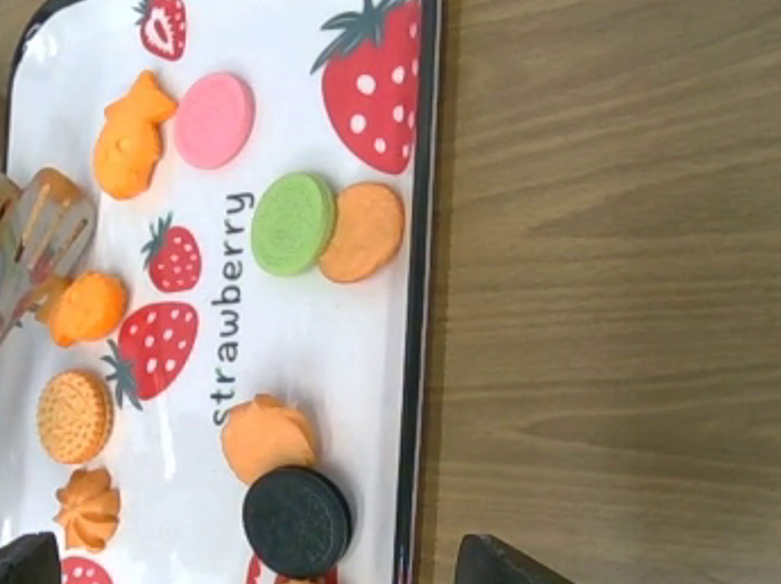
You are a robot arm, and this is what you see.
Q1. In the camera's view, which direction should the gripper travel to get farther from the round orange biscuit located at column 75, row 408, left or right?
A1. right

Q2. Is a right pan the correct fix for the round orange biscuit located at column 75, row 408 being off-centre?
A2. no

